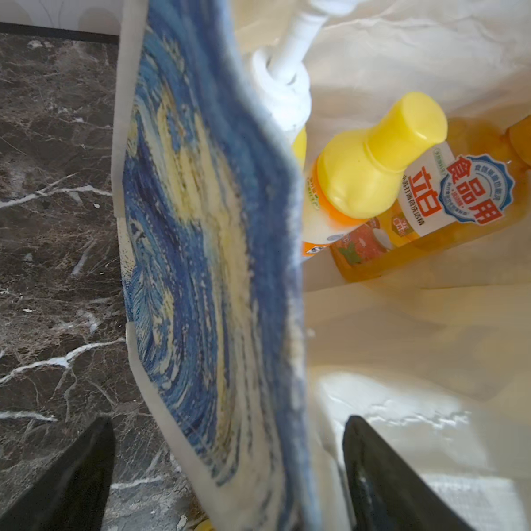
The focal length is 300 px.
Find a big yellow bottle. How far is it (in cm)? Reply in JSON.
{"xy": [465, 192], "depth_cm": 23.9}
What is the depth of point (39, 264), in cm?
29.8
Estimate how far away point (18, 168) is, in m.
0.32
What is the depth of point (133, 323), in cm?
28.3
